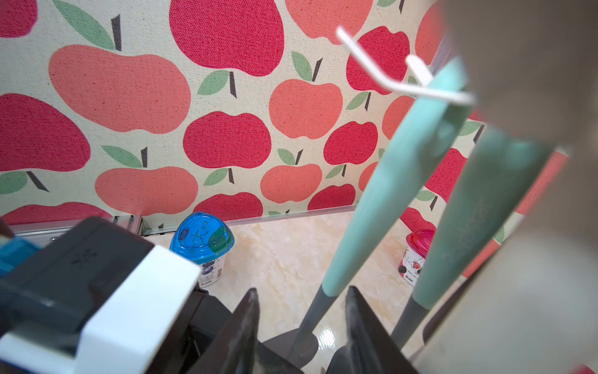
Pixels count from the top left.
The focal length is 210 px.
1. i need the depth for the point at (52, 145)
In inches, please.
Somewhere near 14.5 in.
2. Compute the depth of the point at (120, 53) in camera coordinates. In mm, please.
It's 333 mm away.
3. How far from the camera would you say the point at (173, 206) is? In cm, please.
That's 51.5 cm.
